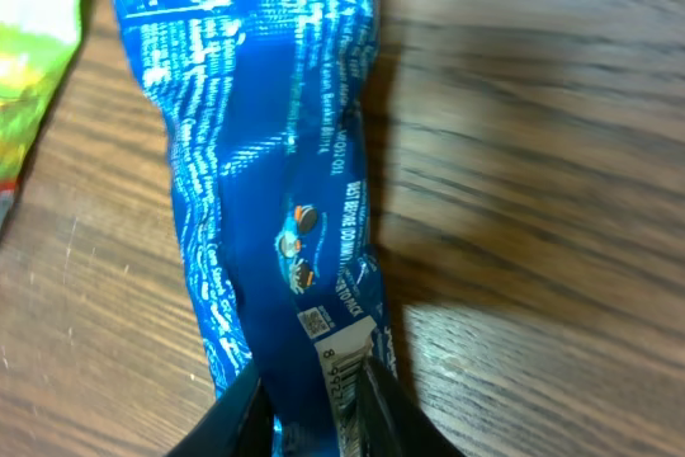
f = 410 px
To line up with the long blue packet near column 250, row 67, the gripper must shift left.
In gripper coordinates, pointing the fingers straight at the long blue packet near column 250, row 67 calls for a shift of 13 millimeters to the left and 66 millimeters up.
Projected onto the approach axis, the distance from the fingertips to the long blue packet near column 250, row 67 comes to 13 millimeters.
